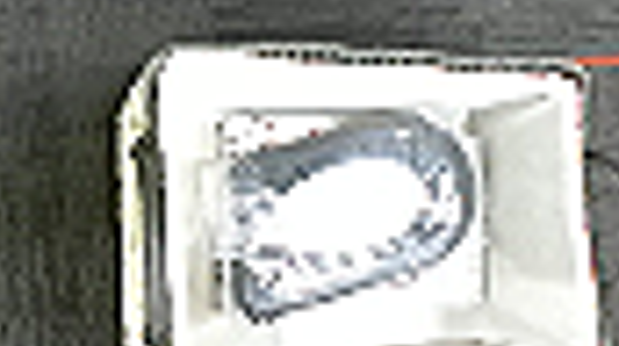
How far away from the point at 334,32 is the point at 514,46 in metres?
0.24

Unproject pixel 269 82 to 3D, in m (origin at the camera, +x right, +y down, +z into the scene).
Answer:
(-0.033, -0.073, 0.532)

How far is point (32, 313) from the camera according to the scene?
1.818 ft

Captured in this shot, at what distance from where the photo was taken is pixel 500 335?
65.5 centimetres

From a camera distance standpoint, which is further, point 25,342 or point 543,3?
point 543,3

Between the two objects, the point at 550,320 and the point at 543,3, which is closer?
the point at 550,320

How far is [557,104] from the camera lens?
23.58 inches

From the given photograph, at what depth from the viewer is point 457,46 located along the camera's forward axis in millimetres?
763

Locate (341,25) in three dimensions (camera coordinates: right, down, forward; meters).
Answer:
(0.034, -0.159, 0.709)

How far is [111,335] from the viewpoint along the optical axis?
57.8 cm

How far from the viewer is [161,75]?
1.478ft

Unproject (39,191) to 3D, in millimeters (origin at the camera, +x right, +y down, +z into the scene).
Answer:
(-243, 16, 571)

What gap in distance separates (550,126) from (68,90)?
44.6cm

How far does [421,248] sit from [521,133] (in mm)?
151

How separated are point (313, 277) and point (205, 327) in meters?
0.11

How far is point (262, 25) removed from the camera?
674 mm

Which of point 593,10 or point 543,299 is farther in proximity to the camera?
point 593,10

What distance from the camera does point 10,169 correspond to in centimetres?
56.4

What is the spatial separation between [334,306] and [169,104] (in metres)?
0.29

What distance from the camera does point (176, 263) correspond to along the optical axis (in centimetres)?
43.1

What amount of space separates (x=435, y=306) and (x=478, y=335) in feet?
0.18
